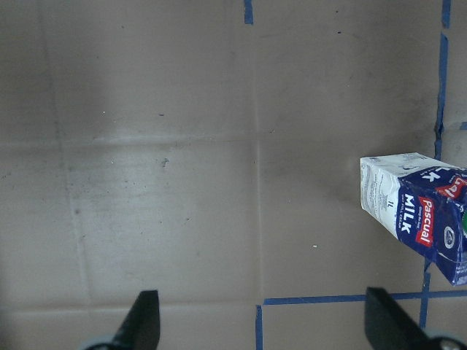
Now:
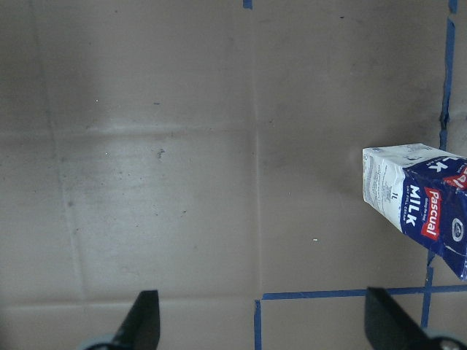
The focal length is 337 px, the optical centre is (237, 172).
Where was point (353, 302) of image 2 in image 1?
[353, 308]
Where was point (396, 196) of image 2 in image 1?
[392, 204]
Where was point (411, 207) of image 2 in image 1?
[406, 215]
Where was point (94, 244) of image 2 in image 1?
[100, 251]
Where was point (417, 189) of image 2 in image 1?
[412, 198]
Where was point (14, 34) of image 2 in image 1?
[24, 49]
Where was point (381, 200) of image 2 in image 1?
[378, 208]
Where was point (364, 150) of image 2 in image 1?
[361, 159]
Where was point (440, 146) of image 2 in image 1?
[435, 156]
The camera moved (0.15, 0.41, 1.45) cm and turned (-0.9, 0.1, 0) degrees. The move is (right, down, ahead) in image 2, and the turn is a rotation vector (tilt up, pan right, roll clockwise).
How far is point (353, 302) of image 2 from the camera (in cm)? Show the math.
Match in image 1: (353, 308)
Lens distortion: small
With the camera's turn undone = (353, 308) rotated by (0.9, -0.1, 0) degrees = (352, 302)
Shift in x = 352 - 353 = -1 px, too small to triangulate
Depth by eye ≈ 47.3 cm
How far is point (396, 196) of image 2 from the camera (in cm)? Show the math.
Match in image 1: (392, 204)
Lens distortion: small
With the camera's turn undone = (392, 204) rotated by (0.9, -0.1, 0) degrees = (391, 199)
Shift in x = 391 - 396 = -5 px, too small to triangulate
Depth by eye ≈ 33.8 cm
